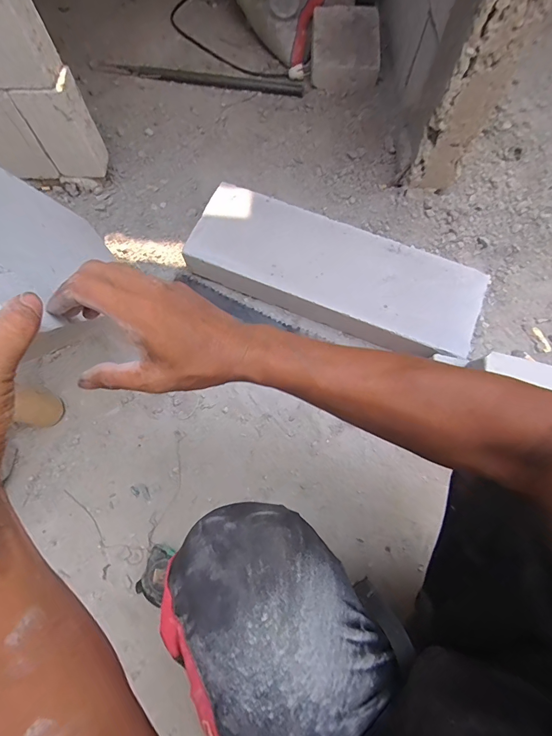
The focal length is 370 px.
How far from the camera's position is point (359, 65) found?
108.9 cm

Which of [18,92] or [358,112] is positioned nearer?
[18,92]

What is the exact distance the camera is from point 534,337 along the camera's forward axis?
81.1 cm

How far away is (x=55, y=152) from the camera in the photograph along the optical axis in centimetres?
84.4

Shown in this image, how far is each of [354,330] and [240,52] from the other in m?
1.029

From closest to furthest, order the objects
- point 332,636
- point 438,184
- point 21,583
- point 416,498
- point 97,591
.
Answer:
point 21,583 < point 332,636 < point 97,591 < point 416,498 < point 438,184

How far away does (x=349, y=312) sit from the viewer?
0.742 meters

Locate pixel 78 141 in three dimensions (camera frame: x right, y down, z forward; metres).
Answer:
(-0.429, -0.493, 0.814)

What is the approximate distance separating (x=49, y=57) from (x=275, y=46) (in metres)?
0.716

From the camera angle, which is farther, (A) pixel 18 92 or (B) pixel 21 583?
(A) pixel 18 92

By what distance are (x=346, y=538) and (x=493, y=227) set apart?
801 millimetres

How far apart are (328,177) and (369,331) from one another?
0.475m

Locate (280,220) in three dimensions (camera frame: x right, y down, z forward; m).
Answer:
(0.009, -0.308, 0.782)

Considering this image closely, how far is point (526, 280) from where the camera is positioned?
863 mm

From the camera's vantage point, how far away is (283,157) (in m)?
1.001

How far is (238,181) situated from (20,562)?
3.137 feet

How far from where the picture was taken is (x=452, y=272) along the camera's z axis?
0.762 m

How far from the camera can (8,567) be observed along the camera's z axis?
0.213 meters

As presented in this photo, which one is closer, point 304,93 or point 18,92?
point 18,92

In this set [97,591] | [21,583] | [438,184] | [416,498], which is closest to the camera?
[21,583]

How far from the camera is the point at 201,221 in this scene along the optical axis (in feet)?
2.618

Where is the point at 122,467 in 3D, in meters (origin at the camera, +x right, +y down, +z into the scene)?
(-0.286, 0.184, 0.696)

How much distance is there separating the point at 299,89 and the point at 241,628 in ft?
4.322
